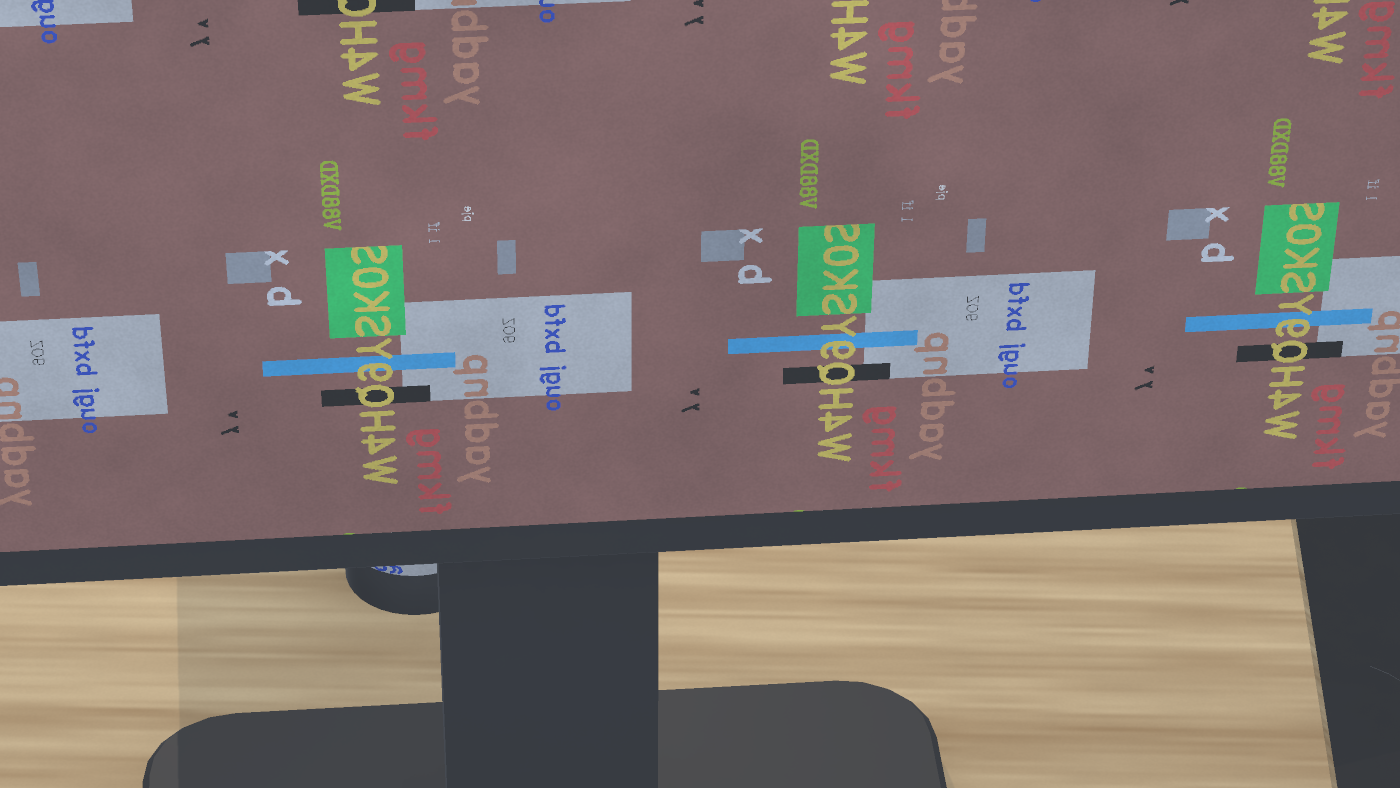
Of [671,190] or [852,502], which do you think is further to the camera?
[852,502]

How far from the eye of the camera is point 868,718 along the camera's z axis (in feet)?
3.847

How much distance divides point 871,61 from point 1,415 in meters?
0.223

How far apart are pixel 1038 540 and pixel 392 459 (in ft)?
0.979

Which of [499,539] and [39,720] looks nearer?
[499,539]

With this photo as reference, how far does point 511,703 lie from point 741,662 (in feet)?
0.472

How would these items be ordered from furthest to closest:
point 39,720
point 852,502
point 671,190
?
point 39,720 → point 852,502 → point 671,190

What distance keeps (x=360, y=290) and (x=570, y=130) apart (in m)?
0.065

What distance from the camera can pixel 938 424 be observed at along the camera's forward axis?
3.341ft

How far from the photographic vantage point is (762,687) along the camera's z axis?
1182 mm

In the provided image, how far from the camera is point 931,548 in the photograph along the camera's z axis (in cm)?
124.7

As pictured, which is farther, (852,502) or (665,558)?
(665,558)

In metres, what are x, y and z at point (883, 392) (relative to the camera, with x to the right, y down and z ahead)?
(0.044, 0.000, 1.011)

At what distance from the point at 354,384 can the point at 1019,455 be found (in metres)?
0.164

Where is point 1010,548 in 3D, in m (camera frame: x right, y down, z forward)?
(0.092, 0.046, 1.247)

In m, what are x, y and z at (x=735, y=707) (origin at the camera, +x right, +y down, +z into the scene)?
(0.010, 0.088, 1.176)

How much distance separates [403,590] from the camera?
1.215m

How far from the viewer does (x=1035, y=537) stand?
125.1 centimetres

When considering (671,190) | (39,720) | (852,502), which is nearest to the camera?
(671,190)

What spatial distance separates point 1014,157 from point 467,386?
141 mm

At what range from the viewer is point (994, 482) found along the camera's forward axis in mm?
1031

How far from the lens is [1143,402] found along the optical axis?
3.346 ft

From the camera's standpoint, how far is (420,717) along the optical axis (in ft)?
3.843
